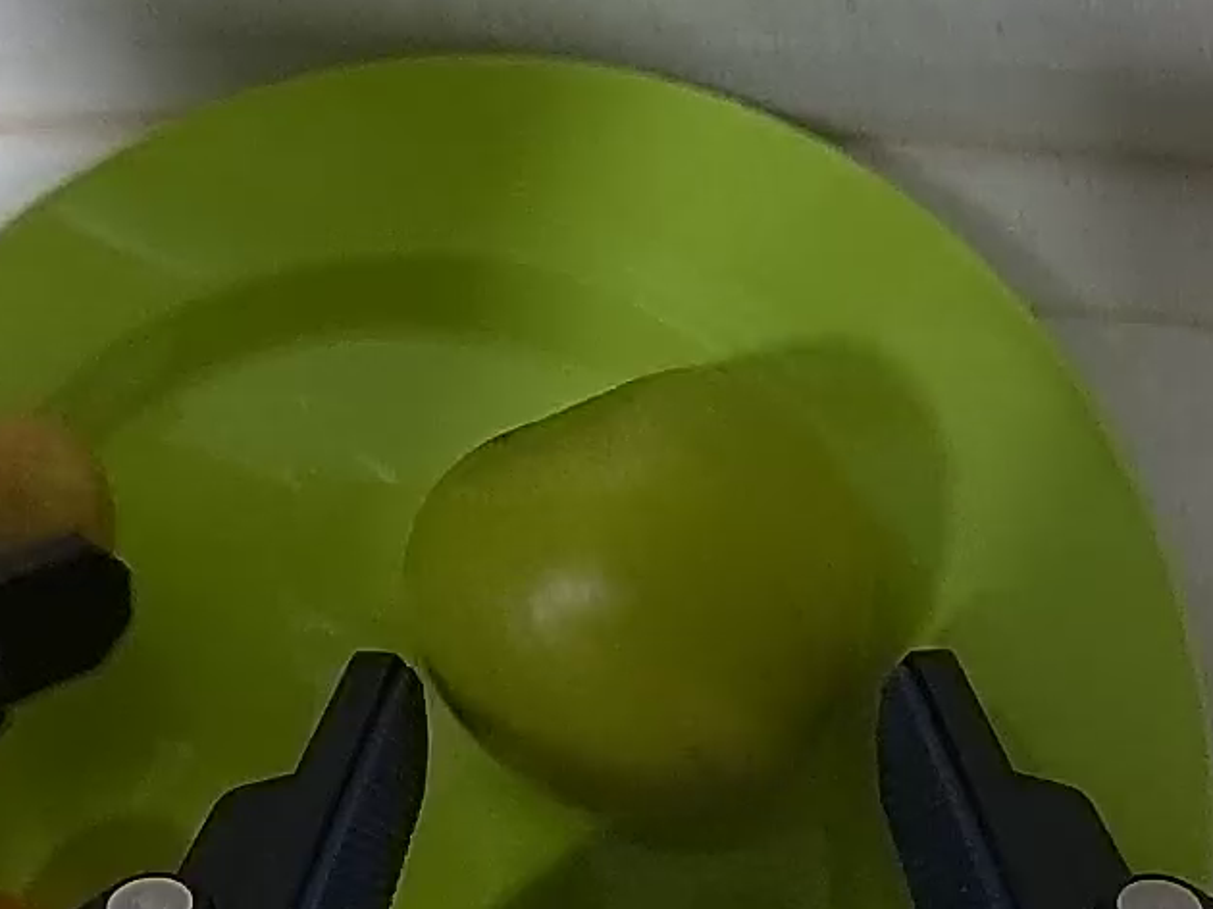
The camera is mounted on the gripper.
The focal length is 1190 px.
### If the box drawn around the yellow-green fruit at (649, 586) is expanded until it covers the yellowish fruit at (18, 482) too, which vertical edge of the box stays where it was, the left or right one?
Right

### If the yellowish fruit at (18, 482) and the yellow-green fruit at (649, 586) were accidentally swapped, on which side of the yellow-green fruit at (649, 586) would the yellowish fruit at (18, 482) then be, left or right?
Right

